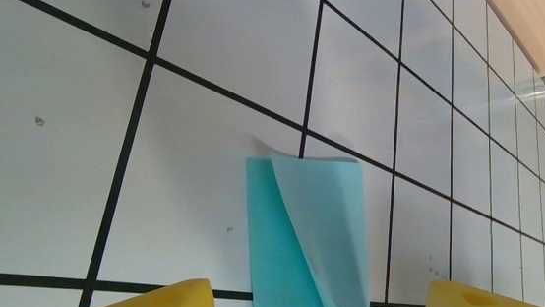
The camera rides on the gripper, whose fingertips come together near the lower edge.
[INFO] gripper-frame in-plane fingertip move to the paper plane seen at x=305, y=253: Left 0.007 metres, down 0.081 metres
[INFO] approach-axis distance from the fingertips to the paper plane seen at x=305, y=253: 0.112 metres
